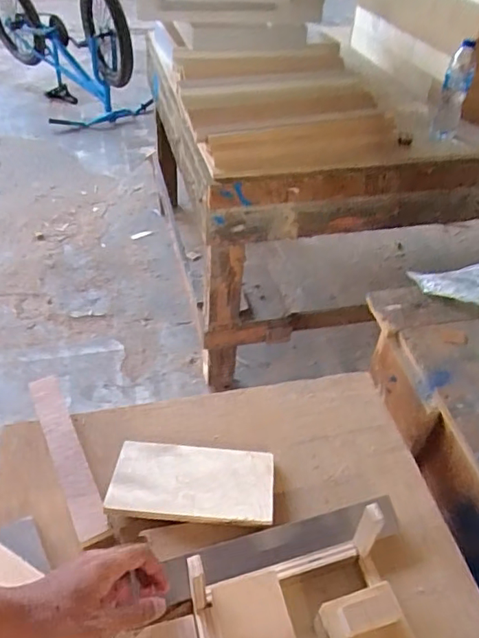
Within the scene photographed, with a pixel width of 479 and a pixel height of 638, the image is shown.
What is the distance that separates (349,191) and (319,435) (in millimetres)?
742

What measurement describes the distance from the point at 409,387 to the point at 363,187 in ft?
2.06

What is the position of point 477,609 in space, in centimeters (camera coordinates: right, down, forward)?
(24.7, 30.1, 56.0)

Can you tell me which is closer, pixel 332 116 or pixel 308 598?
pixel 308 598

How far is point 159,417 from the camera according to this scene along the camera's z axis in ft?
2.38

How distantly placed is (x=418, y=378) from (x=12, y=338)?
1.53 m

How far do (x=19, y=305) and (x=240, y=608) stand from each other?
1.69 m

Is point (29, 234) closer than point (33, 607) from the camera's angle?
No

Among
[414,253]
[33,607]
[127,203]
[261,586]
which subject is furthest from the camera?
[127,203]

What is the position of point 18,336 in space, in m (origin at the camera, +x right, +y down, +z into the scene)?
(-0.796, 0.064, 1.883)

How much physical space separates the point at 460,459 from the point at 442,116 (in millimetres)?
965

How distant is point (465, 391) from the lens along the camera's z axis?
0.76 metres

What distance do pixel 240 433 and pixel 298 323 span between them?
37.37 inches

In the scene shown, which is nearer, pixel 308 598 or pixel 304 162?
pixel 308 598

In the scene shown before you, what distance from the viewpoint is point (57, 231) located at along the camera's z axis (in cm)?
225.4

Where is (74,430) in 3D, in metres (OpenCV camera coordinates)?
(-0.218, 0.147, 0.695)

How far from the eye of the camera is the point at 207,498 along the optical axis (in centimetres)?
62.0

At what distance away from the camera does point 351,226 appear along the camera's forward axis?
4.479ft

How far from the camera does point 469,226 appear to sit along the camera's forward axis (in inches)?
88.71

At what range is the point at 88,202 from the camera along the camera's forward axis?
95.18 inches

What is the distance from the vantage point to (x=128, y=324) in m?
1.92

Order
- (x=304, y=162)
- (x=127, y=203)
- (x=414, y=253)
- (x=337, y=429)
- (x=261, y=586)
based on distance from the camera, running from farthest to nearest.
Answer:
(x=127, y=203) → (x=414, y=253) → (x=304, y=162) → (x=337, y=429) → (x=261, y=586)

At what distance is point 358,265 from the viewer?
2177mm
